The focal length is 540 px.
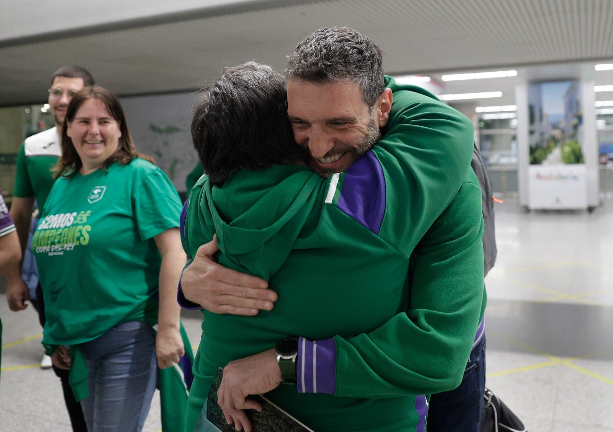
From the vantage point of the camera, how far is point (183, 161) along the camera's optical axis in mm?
10969

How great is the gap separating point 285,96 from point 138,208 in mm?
1208

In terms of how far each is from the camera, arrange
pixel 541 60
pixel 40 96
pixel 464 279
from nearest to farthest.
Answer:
1. pixel 464 279
2. pixel 541 60
3. pixel 40 96

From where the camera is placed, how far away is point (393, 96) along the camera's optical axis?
4.66 feet

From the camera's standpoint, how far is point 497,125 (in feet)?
101

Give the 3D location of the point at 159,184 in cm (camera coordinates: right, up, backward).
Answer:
(-63, 13, -231)

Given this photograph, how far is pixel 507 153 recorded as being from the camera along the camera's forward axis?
28297 millimetres

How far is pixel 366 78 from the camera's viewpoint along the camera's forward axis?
1.17 m

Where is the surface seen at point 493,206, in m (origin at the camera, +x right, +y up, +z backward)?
(0.72, 0.04, -2.08)

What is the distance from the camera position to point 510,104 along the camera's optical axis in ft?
82.9

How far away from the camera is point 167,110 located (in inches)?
433

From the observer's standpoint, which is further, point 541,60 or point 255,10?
point 541,60

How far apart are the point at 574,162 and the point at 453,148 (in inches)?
597

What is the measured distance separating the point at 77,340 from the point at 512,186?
2160 cm

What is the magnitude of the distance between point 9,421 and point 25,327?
7.81ft

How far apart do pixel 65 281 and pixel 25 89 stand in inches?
374

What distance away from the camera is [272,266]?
1.13m

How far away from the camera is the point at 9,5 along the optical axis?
562cm

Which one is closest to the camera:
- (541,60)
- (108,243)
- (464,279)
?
(464,279)

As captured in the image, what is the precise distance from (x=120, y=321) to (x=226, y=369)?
1153 mm

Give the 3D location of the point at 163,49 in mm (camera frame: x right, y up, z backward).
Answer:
(-1711, 1994, -6488)

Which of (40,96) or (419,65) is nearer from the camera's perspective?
(419,65)

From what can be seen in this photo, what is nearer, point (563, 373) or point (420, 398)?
point (420, 398)
